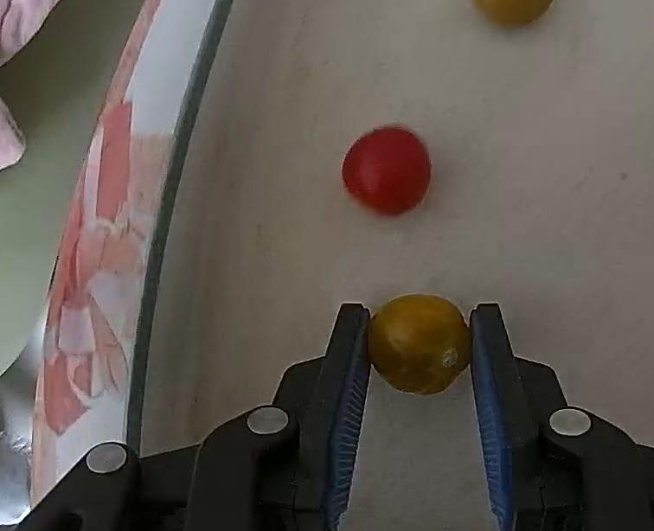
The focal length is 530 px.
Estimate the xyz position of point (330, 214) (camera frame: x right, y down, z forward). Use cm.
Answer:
(0.1, -1.3, 14.0)

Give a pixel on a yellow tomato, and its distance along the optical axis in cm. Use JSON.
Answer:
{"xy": [417, 342], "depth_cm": 11.2}

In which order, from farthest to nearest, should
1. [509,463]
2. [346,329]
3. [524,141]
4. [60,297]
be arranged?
1. [60,297]
2. [524,141]
3. [346,329]
4. [509,463]

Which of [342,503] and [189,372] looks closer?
[342,503]

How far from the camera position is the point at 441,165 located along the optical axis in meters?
0.137

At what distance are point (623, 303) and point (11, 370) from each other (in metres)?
0.886

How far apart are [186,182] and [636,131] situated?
122 millimetres

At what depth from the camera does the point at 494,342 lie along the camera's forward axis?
0.340ft

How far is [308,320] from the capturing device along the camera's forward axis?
13.8 centimetres

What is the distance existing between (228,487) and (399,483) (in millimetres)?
72

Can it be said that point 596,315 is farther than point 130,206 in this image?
No

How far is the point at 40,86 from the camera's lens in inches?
20.00

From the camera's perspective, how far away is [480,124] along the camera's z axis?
137 millimetres

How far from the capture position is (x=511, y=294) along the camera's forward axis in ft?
0.432

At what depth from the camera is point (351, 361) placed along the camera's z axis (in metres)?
0.103

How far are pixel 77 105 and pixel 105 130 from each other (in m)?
0.517

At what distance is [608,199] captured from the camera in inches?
5.12

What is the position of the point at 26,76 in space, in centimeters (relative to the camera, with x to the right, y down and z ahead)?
(-32.8, -18.1, 47.7)
